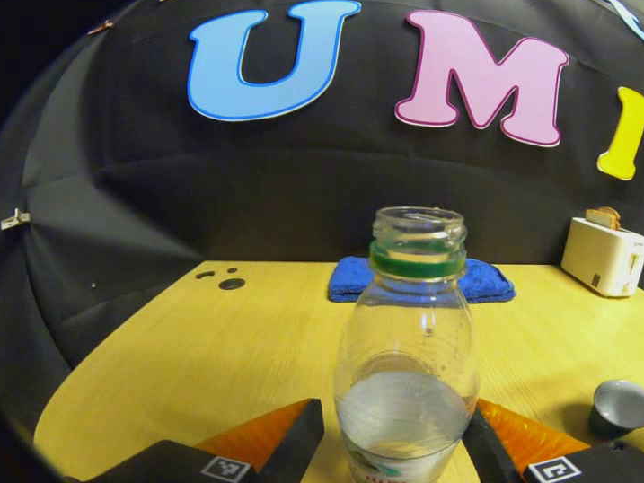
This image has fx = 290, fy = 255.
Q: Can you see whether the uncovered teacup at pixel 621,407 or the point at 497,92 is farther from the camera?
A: The point at 497,92
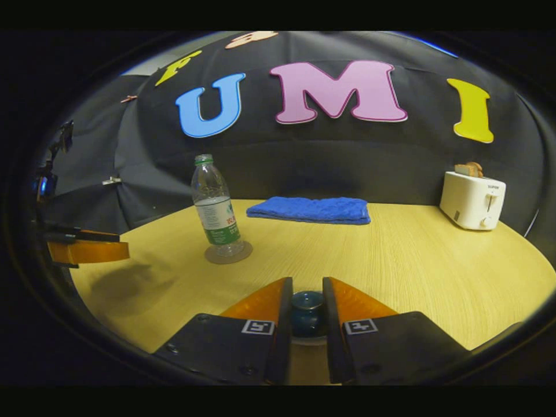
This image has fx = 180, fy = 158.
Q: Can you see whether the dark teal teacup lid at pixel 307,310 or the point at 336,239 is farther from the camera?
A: The point at 336,239
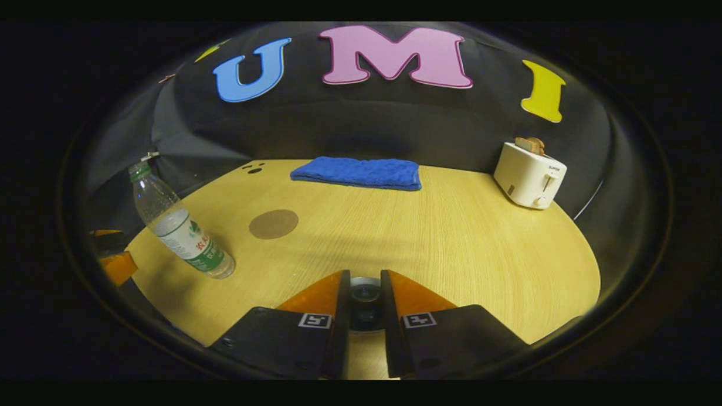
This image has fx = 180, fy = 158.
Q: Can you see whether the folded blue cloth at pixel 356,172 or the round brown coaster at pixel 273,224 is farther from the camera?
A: The folded blue cloth
